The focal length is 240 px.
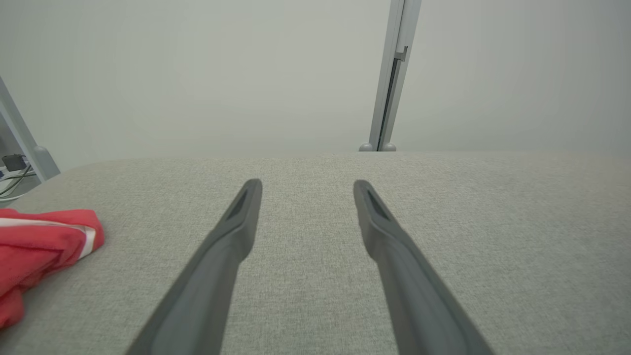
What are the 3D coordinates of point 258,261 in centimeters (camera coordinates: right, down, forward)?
(-5.0, 8.0, 20.9)

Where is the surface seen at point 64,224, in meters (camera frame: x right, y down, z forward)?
(-0.213, 0.048, 0.194)

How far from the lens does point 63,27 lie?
517 millimetres

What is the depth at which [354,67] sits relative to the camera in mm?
603

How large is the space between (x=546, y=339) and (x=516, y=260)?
6.8cm

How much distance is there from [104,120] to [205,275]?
81.2 cm

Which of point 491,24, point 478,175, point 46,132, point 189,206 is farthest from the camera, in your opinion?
point 46,132

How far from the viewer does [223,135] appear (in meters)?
0.679

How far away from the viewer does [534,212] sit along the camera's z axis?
0.266 meters

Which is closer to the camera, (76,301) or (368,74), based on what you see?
(76,301)

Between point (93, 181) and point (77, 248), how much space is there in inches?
6.95

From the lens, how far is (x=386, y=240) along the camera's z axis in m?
0.075

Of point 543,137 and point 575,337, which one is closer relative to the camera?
point 575,337

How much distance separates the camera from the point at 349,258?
212 mm

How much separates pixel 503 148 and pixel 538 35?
318 mm

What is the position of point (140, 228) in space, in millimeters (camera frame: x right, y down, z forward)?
(-178, 61, 242)

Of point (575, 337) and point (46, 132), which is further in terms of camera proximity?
point (46, 132)

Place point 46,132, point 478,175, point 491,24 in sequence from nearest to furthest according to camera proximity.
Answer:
point 478,175 < point 491,24 < point 46,132

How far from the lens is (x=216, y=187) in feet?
0.999

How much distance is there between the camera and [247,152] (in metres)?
0.709

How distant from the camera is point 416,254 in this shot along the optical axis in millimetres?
69

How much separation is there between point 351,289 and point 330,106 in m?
0.532

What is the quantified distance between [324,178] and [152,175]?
242mm
